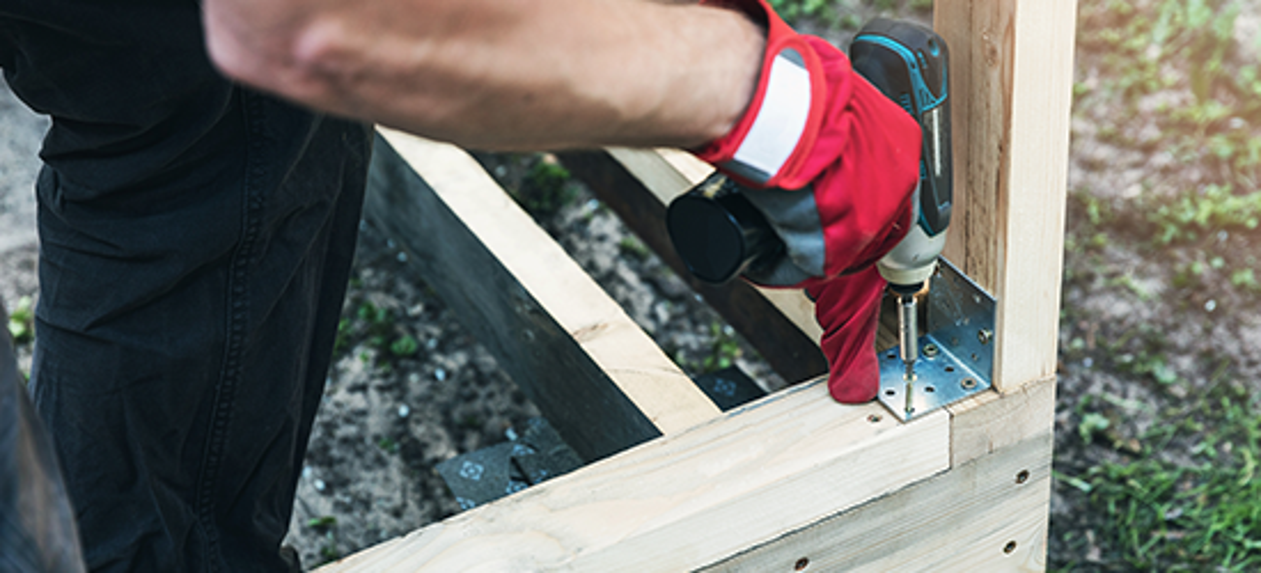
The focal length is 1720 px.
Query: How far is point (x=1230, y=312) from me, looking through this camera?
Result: Approx. 1426 mm.
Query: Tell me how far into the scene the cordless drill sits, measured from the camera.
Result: Approx. 864 mm.
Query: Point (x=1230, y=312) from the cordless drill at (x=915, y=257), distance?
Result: Approx. 665 mm.
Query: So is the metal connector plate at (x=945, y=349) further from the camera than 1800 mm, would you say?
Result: No.
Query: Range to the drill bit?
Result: Approx. 918 mm.
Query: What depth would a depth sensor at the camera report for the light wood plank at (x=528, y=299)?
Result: Approx. 1185 mm.
